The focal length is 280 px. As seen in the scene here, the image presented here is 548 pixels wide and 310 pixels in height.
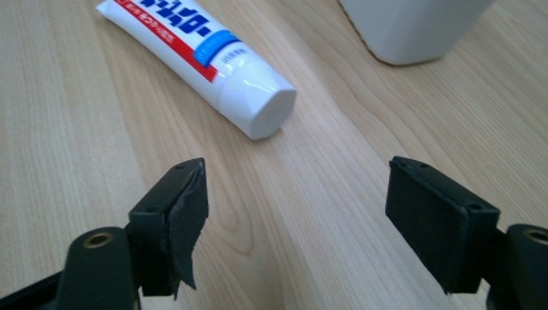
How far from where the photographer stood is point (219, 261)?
0.463 feet

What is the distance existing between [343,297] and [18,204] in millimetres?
172

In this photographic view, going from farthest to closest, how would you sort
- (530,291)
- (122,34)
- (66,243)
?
(122,34), (66,243), (530,291)

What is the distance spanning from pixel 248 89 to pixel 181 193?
0.283 feet

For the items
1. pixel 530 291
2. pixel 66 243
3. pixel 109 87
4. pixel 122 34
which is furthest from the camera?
pixel 122 34

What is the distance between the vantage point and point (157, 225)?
0.064 metres

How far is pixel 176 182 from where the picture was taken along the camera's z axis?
7.9 centimetres

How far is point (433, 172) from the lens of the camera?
84 mm

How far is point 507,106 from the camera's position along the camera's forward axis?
0.677 ft

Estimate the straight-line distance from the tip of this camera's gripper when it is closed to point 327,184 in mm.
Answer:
59

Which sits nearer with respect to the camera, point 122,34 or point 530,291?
point 530,291

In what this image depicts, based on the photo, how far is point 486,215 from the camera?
0.064 meters

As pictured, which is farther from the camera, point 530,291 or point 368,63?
point 368,63

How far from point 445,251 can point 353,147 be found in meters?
0.110

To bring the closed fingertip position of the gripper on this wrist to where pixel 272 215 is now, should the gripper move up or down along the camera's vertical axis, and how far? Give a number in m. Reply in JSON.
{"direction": "down", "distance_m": 0.026}

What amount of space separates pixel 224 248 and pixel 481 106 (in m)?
0.205

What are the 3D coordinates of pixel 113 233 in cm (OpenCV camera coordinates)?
(-3.7, 1.8, 6.5)

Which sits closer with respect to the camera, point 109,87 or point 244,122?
point 244,122

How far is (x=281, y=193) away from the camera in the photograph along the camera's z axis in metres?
0.160

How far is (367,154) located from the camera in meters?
0.177

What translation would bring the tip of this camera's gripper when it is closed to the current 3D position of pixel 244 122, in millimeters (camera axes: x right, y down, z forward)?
(-24, -24, 40)

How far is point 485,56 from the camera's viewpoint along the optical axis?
0.229 meters

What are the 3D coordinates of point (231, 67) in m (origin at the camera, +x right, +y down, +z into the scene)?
(-0.022, -0.046, 0.148)

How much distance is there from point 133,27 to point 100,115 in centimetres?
6.1

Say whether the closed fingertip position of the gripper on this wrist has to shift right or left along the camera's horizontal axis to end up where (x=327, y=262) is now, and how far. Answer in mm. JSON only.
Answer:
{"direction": "right", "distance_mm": 19}

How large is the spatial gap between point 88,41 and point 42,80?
4.0 centimetres

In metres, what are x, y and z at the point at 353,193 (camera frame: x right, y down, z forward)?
(0.047, 0.023, 0.165)
